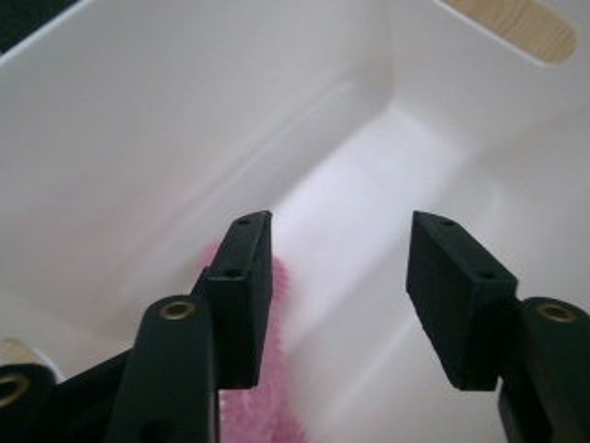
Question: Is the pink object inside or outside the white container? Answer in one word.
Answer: Inside

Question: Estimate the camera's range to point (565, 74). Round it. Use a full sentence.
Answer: The depth of point (565, 74) is 8 inches.

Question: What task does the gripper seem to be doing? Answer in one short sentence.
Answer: It seems to be reaching into a container to pick something up or put it down.

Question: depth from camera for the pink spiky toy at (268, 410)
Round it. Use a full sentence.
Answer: The camera sees the pink spiky toy at (268, 410) at a depth of 9 inches.

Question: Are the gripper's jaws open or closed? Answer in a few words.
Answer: They are open.

